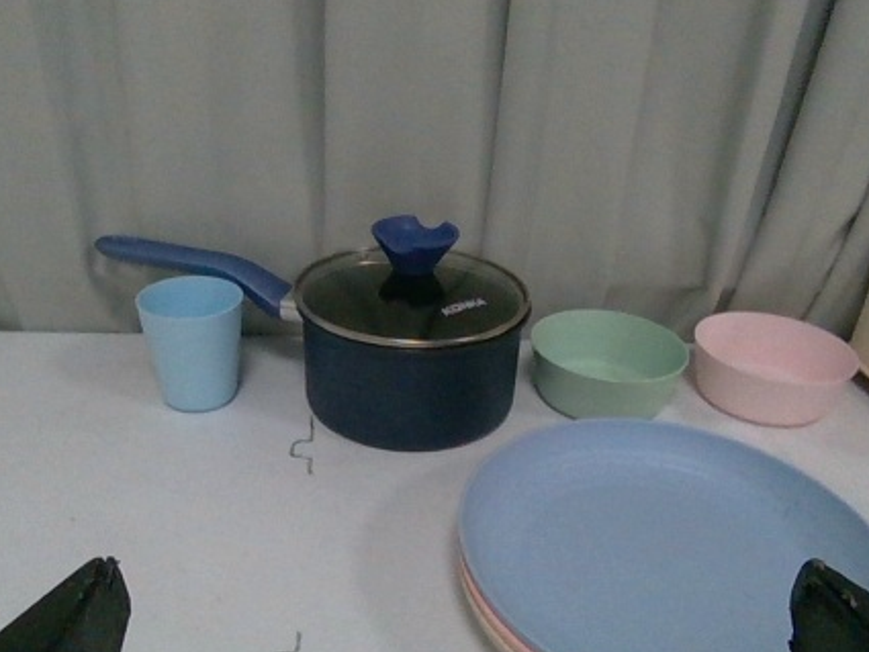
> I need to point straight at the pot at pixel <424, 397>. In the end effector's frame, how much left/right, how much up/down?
2.9 centimeters right and 20.5 centimeters down
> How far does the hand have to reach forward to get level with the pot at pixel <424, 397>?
Around 39.3 centimeters
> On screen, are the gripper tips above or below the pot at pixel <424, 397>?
Below
